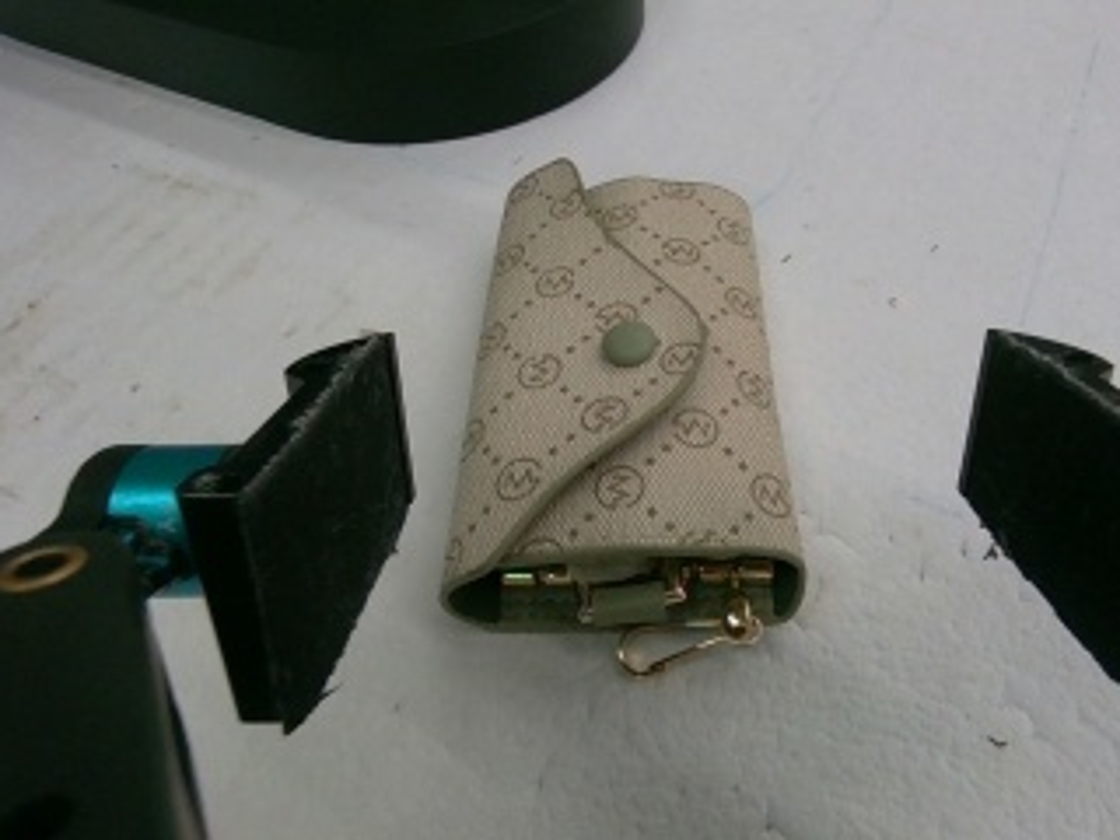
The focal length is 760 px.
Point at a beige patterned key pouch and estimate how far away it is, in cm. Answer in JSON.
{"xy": [628, 421], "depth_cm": 13.0}
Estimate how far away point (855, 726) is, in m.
0.128
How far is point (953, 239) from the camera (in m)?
0.199
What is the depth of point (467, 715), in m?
0.131
